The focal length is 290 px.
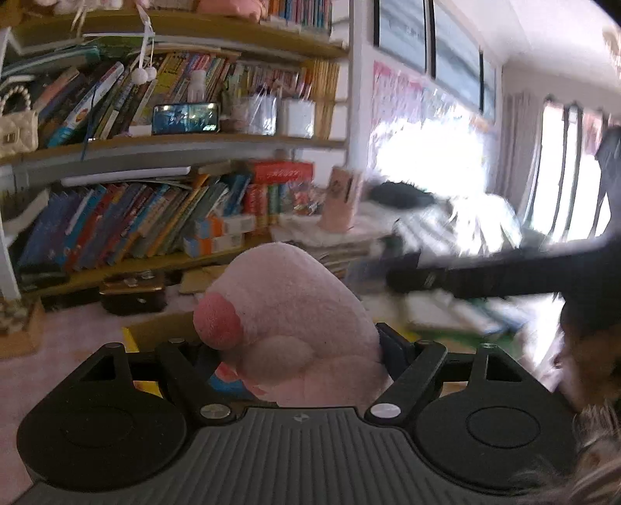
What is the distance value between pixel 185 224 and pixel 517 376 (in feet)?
2.393

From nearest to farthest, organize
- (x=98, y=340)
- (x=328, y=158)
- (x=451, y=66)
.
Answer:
(x=98, y=340) → (x=328, y=158) → (x=451, y=66)

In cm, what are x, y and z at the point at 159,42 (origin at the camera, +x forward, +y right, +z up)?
(48.0, -33.0, 50.6)

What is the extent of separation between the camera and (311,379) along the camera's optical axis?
4.14 inches

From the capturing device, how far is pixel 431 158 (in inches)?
67.59

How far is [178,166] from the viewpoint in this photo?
686mm

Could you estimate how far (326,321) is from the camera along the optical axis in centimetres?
11.1

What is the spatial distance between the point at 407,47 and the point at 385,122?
53.6 cm

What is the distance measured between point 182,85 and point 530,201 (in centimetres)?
382.2

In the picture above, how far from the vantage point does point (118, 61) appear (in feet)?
1.381

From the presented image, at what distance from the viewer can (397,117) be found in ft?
4.560

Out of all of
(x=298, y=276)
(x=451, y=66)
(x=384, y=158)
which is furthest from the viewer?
(x=451, y=66)

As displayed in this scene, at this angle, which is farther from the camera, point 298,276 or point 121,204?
point 121,204

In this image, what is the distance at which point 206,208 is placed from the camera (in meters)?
0.714

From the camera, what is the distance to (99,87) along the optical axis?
16.35 inches

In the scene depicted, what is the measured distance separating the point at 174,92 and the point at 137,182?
233 millimetres

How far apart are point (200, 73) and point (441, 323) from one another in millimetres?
729

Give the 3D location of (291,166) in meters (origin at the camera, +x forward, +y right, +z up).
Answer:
(0.866, -0.026, 0.282)

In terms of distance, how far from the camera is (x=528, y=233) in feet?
8.034

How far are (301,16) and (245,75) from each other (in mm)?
342

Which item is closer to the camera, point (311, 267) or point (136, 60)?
point (311, 267)

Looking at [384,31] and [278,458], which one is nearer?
[278,458]

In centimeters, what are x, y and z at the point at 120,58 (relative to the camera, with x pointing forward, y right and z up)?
(43.2, -39.5, 44.1)
